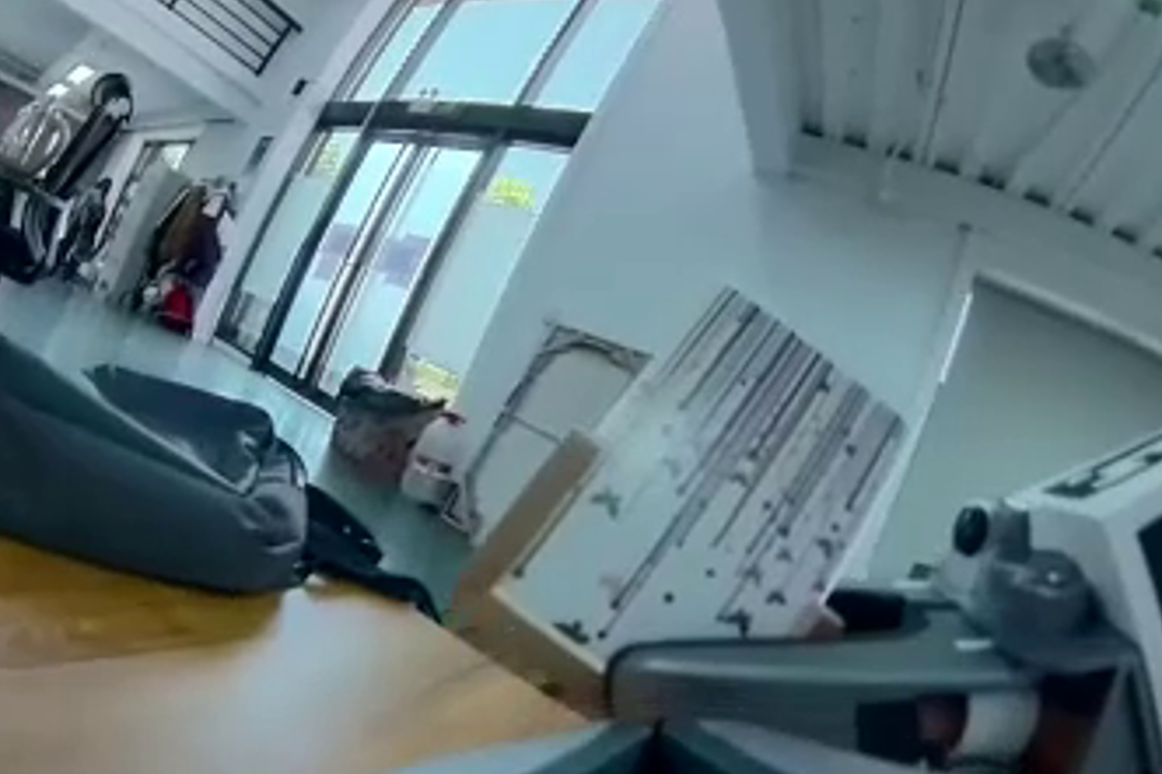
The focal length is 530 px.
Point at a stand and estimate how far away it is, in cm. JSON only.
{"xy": [694, 471], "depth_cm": 15.7}
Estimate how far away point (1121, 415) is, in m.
2.106
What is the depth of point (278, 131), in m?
3.842
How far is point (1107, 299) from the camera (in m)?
2.045
